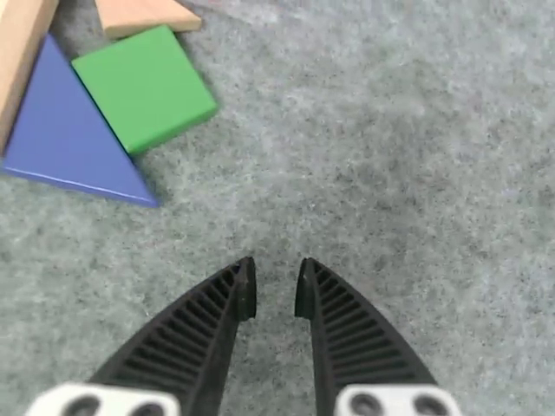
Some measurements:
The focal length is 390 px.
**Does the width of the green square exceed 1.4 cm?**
yes

